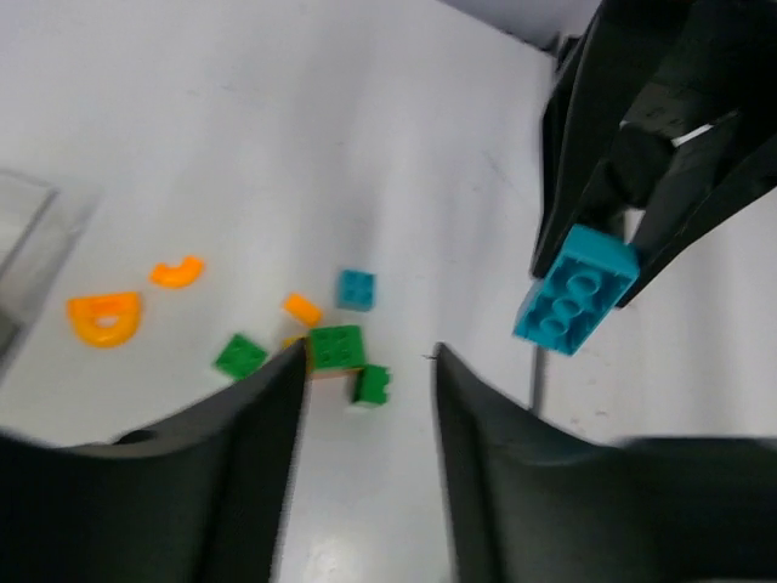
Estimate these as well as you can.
A time-of-flight sensor at the camera times light round trips. Which gives the longer round trip: the green brick at <240, 357> or the long teal lego at <595, 270>? Return JSON.
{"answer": "the green brick"}
Suppose the long teal lego at <595, 270> were placed in the green brick at <240, 357>'s spot. Would it appear larger in the camera image than it does now? Return JSON.
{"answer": "no"}
Is the long teal lego at <595, 270> closer to the image's left edge than to its right edge? Return JSON.
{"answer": "no"}
As the camera sees it, on which side, right or left, is the green brick at <240, 357> free to be touched without a sideways swipe also catching the long teal lego at <595, 270>? Return JSON.
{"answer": "left"}
